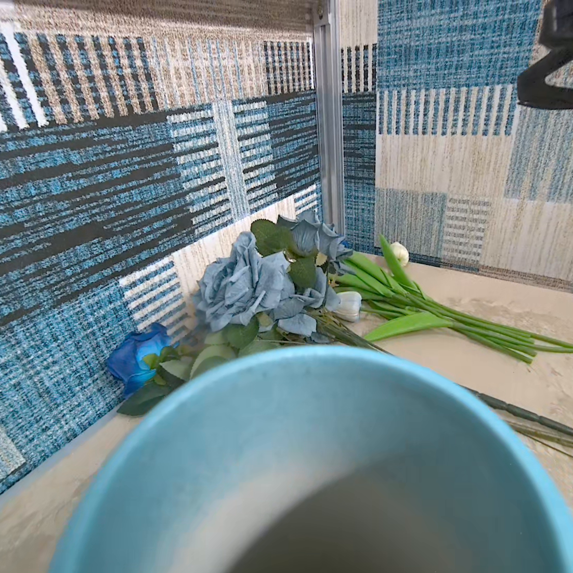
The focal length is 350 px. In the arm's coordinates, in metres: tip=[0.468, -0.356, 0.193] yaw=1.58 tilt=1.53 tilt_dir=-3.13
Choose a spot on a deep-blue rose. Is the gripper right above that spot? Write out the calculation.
Deep-blue rose: pixel (125, 362)
Going straight down, the gripper lands: below the image
Gap right in the image ~ -0.207 m
Gap up in the image ~ 0.232 m
Image right, in the arm's axes = (cos(yaw), sin(yaw)) = (cos(1.58), sin(1.58)) = (-0.009, 1.000)
Image up, in the arm's axes = (-sin(yaw), cos(yaw)) = (-1.000, -0.009)
Move = gap right * image right + gap up * image up = -0.207 * (-0.009, 1.000) + 0.232 * (-1.000, -0.009) = (-0.230, -0.209) m
Target = tip + move = (0.468, -0.356) + (-0.230, -0.209) = (0.238, -0.565) m
Length of the move = sqrt((-0.230)**2 + (-0.209)**2) = 0.311 m
Lined up (within 0.02 m)? 0.311 >= 0.02, so no
